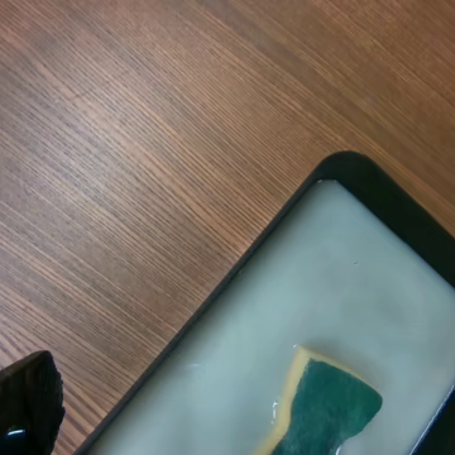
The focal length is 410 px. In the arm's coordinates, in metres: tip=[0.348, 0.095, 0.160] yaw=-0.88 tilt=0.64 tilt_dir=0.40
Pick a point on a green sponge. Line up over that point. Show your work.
Green sponge: pixel (331, 402)
Going straight down, the gripper lands at: (208, 321)
Gap right in the image ≈ 0.070 m
Gap up in the image ≈ -0.045 m
Image right, in the arm's axes = (cos(yaw), sin(yaw)) = (cos(-0.88), sin(-0.88)) = (0.637, -0.771)
Image up, in the arm's axes = (-sin(yaw), cos(yaw)) = (0.771, 0.637)
Move = gap right × image right + gap up × image up = 0.070 × (0.637, -0.771) + (-0.045) × (0.771, 0.637) = (0.010, -0.083) m
Target = tip + move = (0.348, 0.095) + (0.010, -0.083) = (0.358, 0.012) m
Length of the move = √(0.010² + (-0.083)²) = 0.084 m
Lined up before moving (within 0.02 m)? 0.084 ≥ 0.02, so no
